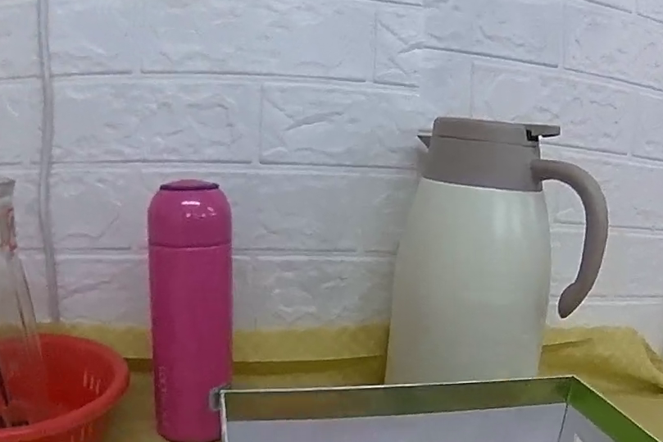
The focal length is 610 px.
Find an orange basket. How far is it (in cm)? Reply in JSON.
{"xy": [85, 375], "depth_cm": 48.5}
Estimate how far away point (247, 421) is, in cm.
40.7
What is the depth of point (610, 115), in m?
0.506
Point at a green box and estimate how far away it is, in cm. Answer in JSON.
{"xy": [527, 426], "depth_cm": 43.1}
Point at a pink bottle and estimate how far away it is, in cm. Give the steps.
Position in the image: (190, 226)
Edge pixels: (151, 312), (231, 312)
Apparent size = 231 - 151 = 80 px
Real size ≈ 5.9 cm
Depth = focal length · real size / apparent size = 610 · 5.9 / 80 = 45.0 cm
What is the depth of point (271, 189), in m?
0.503
